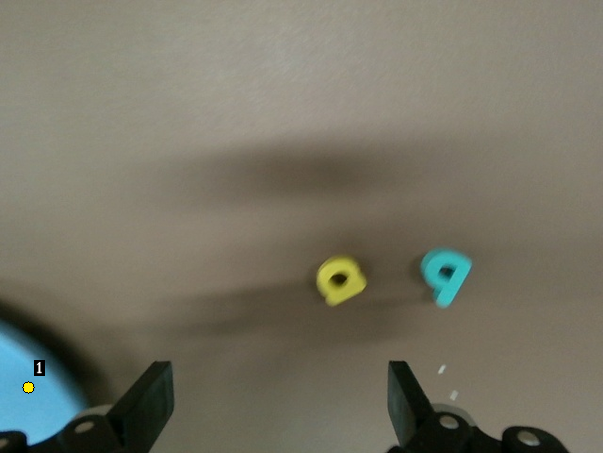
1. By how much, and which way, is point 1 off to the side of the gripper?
Left by 164 mm
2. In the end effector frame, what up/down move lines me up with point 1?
Down by 42 mm
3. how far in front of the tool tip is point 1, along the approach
60 mm
